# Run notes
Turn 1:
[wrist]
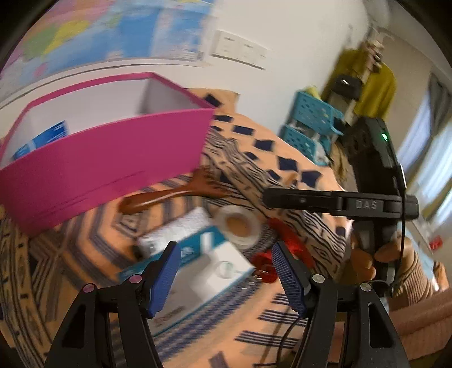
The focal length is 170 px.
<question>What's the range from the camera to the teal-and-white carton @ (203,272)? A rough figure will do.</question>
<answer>About 15 centimeters</answer>
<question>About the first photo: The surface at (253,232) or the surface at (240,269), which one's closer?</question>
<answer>The surface at (240,269)</answer>
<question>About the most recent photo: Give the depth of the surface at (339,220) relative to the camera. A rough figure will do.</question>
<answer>About 28 centimeters</answer>
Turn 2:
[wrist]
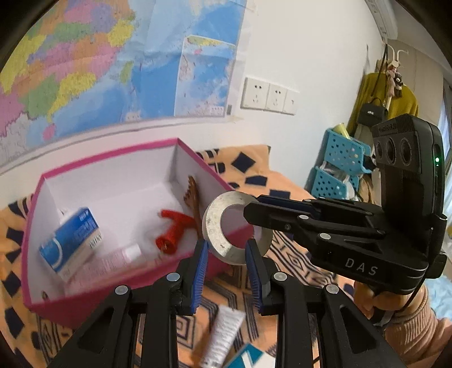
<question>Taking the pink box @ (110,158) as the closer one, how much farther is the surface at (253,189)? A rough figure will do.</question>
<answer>About 18 centimeters</answer>
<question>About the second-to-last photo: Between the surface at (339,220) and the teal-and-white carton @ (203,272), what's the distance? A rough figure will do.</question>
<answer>About 27 centimeters</answer>
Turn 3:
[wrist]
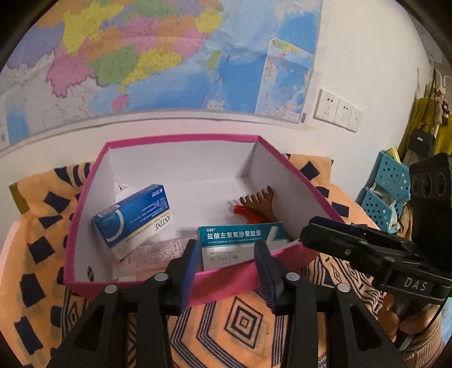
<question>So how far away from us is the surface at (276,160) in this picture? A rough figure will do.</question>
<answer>About 29 centimeters</answer>
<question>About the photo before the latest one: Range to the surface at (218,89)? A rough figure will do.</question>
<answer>About 34 centimeters</answer>
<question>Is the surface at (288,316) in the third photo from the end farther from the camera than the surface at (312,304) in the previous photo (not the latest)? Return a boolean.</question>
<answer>True</answer>
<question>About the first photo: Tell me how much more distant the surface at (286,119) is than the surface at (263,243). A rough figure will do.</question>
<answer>About 65 centimeters</answer>
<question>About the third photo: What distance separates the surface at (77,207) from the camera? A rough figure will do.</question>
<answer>About 13 centimeters</answer>
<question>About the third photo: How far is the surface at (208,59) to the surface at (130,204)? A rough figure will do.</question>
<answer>About 28 centimeters</answer>
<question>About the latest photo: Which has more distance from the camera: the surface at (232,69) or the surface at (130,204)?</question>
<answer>The surface at (232,69)</answer>
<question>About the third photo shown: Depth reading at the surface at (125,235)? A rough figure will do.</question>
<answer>About 19 centimeters</answer>
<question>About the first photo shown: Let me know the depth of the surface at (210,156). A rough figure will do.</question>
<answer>About 30 centimeters</answer>
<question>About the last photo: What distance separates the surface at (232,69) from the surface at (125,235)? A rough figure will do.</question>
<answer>About 33 centimeters</answer>
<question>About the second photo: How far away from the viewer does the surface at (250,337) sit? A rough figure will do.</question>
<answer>About 17 centimeters</answer>
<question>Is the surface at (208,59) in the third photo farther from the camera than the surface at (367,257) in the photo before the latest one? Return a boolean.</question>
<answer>True</answer>
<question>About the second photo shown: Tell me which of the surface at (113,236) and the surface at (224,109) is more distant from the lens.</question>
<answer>The surface at (224,109)</answer>
